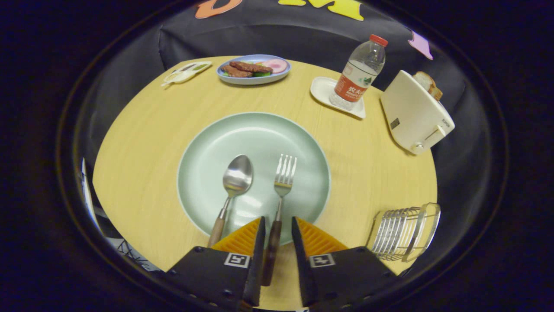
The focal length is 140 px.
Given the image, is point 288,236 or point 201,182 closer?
point 288,236

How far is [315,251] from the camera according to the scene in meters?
0.08

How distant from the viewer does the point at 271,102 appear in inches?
10.03

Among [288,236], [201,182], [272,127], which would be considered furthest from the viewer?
[272,127]

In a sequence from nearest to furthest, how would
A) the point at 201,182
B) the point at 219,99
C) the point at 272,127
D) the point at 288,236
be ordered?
the point at 288,236, the point at 201,182, the point at 272,127, the point at 219,99

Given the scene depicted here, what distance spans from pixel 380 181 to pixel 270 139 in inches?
8.04

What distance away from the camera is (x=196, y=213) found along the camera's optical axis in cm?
13.6

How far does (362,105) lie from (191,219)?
0.41m

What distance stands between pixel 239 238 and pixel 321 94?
0.34 m

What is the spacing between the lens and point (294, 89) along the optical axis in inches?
11.26

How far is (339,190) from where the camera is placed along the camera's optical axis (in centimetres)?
18.2

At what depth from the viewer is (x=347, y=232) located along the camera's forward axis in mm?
153

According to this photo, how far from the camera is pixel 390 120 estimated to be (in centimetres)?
24.6

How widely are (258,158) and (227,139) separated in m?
0.06

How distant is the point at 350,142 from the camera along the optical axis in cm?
22.8

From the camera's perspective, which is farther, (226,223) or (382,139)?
(382,139)

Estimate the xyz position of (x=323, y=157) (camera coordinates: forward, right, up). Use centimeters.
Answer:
(17.6, 5.5, 0.2)

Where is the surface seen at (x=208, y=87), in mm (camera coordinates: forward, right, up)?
(268, -181, 203)

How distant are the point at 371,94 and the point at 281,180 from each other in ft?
1.41

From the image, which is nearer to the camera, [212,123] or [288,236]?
[288,236]

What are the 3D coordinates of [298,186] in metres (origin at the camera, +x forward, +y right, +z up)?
(0.173, 0.022, -0.041)

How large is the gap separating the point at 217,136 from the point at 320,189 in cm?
16.6

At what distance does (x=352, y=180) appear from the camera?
191mm
